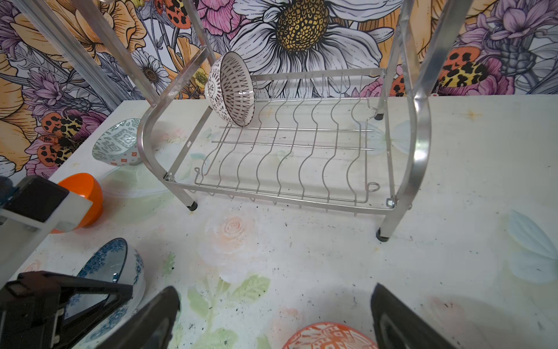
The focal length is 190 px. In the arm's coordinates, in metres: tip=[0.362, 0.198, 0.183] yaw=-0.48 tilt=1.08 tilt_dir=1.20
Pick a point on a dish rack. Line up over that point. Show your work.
Dish rack: at (324, 130)
Where the gripper would land: (301, 315)
Gap right in the image ≈ 0.071 m
Gap up in the image ≈ 0.292 m
Image right, in the arm's axes = (cos(yaw), sin(yaw)) = (cos(-0.48), sin(-0.48)) = (0.887, -0.462)
Image up, in the arm's axes = (-sin(yaw), cos(yaw)) = (0.462, 0.887)
Move = gap right · image right + gap up · image up = 0.071 · (0.887, -0.462) + 0.292 · (0.462, 0.887) = (0.198, 0.226) m
Target = tip + move = (0.362, 0.198) + (0.198, 0.226) = (0.560, 0.424) m
Distance to move = √(0.198² + 0.226²) = 0.300 m
Already lined up (within 0.02 m)? 0.300 ≥ 0.02, so no
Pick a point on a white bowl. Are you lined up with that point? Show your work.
White bowl: at (229, 87)
Where the gripper would land: (301, 315)
Gap right in the image ≈ -0.104 m
Gap up in the image ≈ 0.355 m
Image right, in the arm's axes = (cos(yaw), sin(yaw)) = (cos(-0.48), sin(-0.48)) = (0.887, -0.462)
Image up, in the arm's axes = (-sin(yaw), cos(yaw)) = (0.462, 0.887)
Move = gap right · image right + gap up · image up = -0.104 · (0.887, -0.462) + 0.355 · (0.462, 0.887) = (0.072, 0.363) m
Target = tip + move = (0.362, 0.198) + (0.072, 0.363) = (0.434, 0.561) m
Distance to move = √(0.072² + 0.363²) = 0.370 m
Lined up (within 0.02 m)? 0.370 ≥ 0.02, so no
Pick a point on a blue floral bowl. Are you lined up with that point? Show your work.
Blue floral bowl: at (109, 265)
Where the gripper would land: (301, 315)
Gap right in the image ≈ -0.272 m
Gap up in the image ≈ 0.060 m
Image right, in the arm's axes = (cos(yaw), sin(yaw)) = (cos(-0.48), sin(-0.48)) = (0.887, -0.462)
Image up, in the arm's axes = (-sin(yaw), cos(yaw)) = (0.462, 0.887)
Move = gap right · image right + gap up · image up = -0.272 · (0.887, -0.462) + 0.060 · (0.462, 0.887) = (-0.214, 0.179) m
Target = tip + move = (0.362, 0.198) + (-0.214, 0.179) = (0.148, 0.377) m
Distance to move = √((-0.214)² + 0.179²) = 0.279 m
Lined up (within 0.02 m)? 0.279 ≥ 0.02, so no
